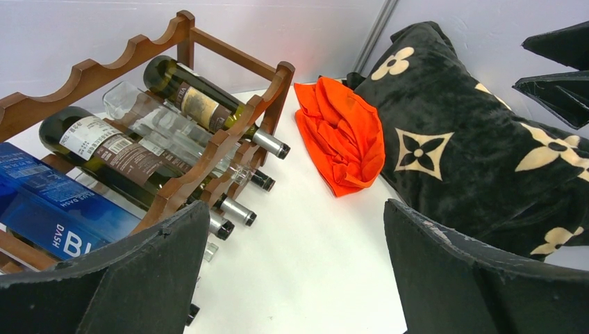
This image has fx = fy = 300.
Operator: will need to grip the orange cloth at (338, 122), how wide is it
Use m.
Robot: Approximately 0.198 m
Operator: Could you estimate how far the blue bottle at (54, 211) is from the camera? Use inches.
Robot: Approximately 12.7 in
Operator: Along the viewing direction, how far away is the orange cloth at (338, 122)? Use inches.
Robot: Approximately 31.1 in
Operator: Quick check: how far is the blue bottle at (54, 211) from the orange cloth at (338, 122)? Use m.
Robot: Approximately 0.619 m
